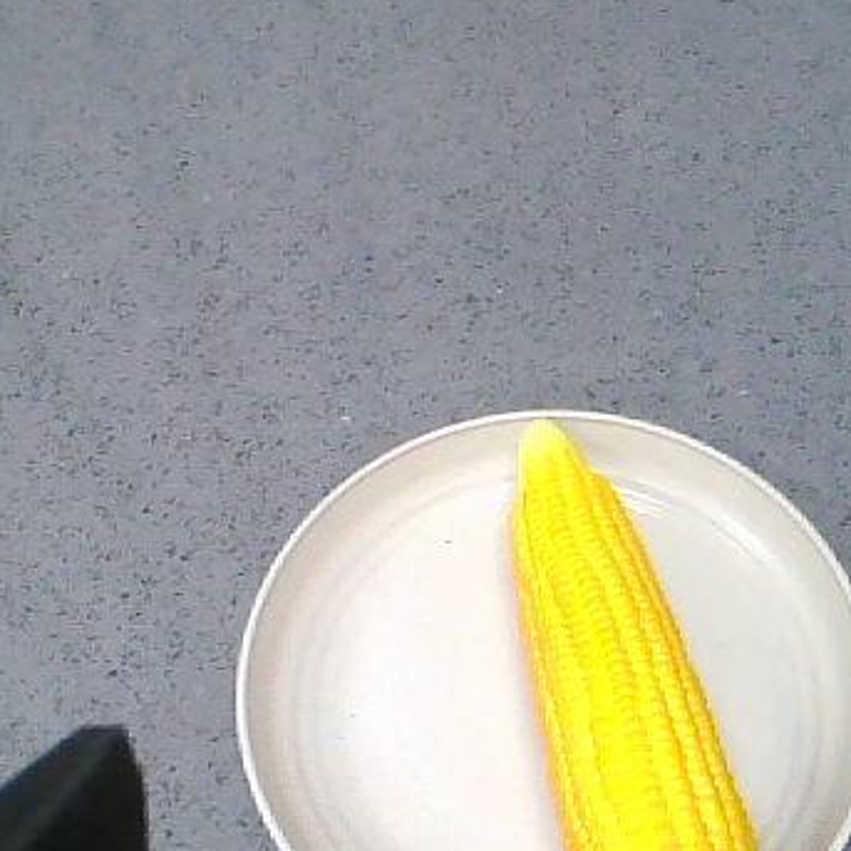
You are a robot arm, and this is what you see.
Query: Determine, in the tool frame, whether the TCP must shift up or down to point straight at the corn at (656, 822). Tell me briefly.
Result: Go down.
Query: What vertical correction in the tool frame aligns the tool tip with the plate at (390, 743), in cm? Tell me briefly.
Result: Move the gripper 14.2 centimetres down.
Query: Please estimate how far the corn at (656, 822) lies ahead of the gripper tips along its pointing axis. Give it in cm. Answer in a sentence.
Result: Along the tool axis, the corn at (656, 822) sits beyond the tool tip by 16.3 centimetres.
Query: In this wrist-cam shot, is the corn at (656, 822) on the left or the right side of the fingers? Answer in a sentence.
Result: To grasp the corn at (656, 822), the jaws have to slide right.
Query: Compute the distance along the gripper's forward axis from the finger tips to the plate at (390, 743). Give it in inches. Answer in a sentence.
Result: Counting only the direction the gripper points, the plate at (390, 743) is ahead of the jaw tips by 8.9 inches.
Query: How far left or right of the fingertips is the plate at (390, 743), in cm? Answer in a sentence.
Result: The arm's lateral step to align the jaws with the plate at (390, 743) is 3.8 centimetres to the left.
